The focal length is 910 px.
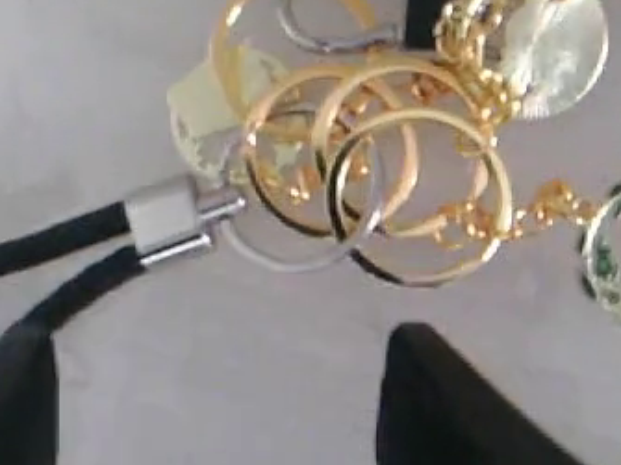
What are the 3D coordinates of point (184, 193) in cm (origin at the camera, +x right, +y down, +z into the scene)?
(-2.5, -0.8, 18.1)

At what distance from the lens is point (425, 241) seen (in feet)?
0.573

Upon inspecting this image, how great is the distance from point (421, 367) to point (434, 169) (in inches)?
2.96

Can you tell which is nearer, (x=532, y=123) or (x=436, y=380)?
(x=436, y=380)

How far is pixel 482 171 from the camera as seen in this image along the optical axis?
6.45 inches

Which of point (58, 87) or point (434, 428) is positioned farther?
point (58, 87)

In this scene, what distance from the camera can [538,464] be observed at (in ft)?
0.287

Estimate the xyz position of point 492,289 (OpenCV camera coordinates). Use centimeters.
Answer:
(3.3, 1.0, 17.3)

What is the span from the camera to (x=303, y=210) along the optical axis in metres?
0.165

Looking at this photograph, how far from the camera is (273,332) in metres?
0.179

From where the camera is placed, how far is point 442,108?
0.154 meters

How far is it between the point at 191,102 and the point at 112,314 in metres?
0.046

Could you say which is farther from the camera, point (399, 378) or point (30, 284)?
point (30, 284)

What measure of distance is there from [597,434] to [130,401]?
86 mm

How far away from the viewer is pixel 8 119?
187 mm

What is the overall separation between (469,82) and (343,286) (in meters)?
0.047

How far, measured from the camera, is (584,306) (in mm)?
171
